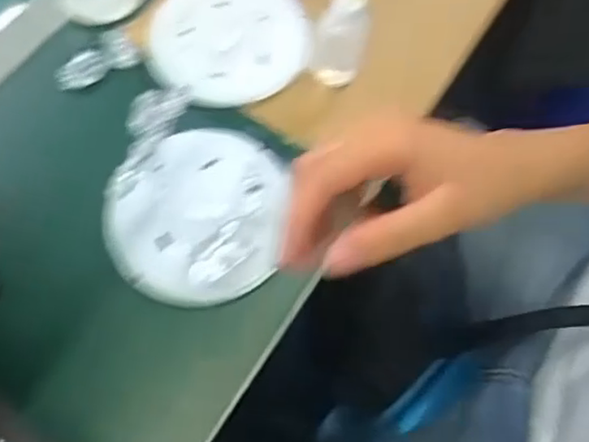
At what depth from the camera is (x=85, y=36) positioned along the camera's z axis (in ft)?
1.728

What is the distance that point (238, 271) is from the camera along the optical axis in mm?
446

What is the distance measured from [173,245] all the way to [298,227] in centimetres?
17.6

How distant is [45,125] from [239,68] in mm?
159

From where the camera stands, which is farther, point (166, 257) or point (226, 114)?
point (226, 114)

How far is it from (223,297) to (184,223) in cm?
5.8

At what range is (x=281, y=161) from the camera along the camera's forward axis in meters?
0.484

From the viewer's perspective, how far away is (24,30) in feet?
1.669

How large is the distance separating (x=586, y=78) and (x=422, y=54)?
0.350 metres

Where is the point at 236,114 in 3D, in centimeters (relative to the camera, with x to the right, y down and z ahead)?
(-4.7, -8.4, 50.5)

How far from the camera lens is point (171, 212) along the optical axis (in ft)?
1.504

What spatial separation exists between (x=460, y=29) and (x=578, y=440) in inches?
14.35

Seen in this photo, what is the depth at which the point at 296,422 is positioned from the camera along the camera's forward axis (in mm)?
1117

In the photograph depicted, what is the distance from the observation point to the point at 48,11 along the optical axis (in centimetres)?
51.8

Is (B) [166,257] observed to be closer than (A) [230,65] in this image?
Yes

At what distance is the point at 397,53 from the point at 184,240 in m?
0.321

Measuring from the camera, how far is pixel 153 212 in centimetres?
45.8

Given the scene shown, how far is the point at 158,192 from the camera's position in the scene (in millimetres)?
468

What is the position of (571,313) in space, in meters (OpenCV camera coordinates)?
(0.214, 0.069, 0.544)

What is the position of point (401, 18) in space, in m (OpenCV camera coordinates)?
(0.103, -0.198, 0.626)
